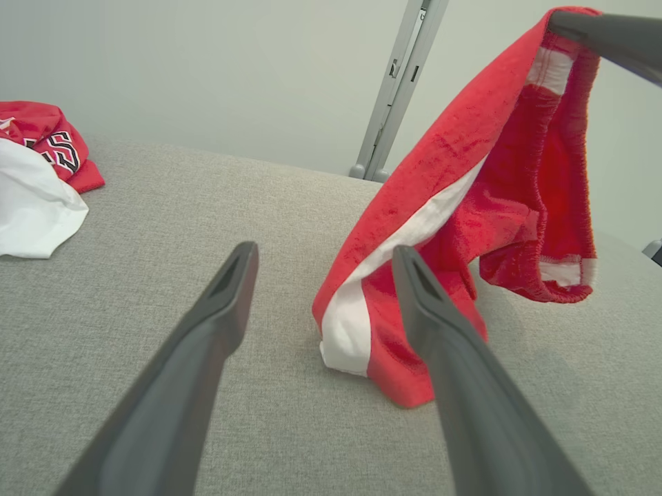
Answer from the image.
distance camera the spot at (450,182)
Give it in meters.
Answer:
Depth: 0.185 m.
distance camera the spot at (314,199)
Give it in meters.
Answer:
Depth: 0.411 m.
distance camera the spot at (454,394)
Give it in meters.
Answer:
Depth: 0.065 m.
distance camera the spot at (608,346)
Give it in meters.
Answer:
Depth: 0.346 m.
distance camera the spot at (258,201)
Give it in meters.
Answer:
Depth: 0.375 m.
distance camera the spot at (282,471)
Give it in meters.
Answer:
Depth: 0.192 m.
